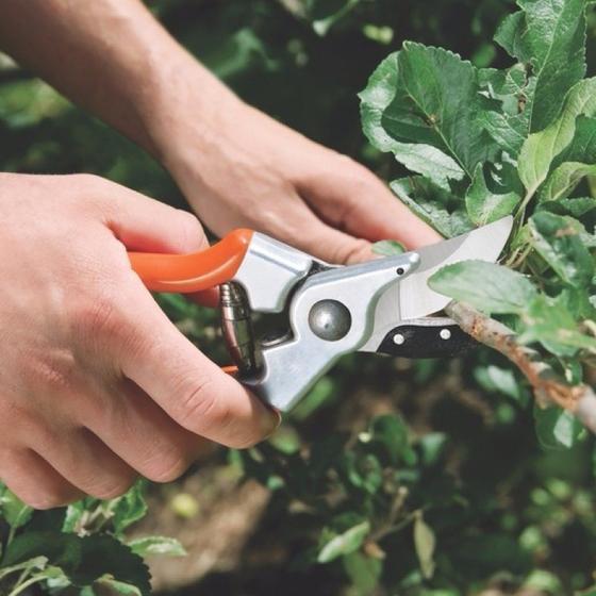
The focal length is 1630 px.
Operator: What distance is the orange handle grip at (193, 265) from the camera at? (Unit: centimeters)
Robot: 69.5
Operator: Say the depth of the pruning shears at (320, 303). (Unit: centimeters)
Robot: 69.5
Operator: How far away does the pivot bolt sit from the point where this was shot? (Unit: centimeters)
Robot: 69.5
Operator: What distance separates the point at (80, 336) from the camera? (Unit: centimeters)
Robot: 67.4
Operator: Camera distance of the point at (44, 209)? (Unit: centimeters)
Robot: 69.3
